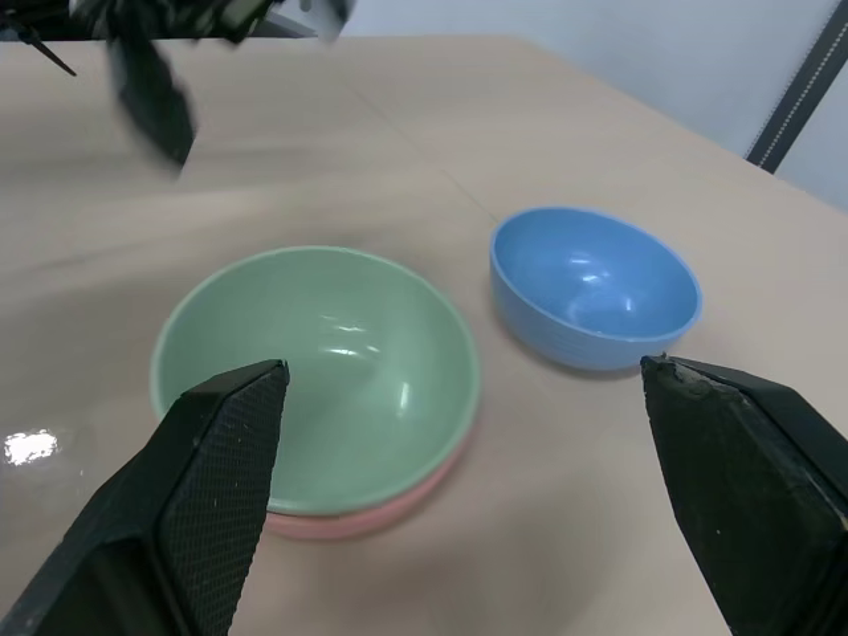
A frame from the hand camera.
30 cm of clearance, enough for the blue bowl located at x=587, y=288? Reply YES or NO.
YES
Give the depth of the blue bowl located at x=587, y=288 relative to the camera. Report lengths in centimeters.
36.7 cm
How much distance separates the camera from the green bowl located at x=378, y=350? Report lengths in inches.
11.1 in
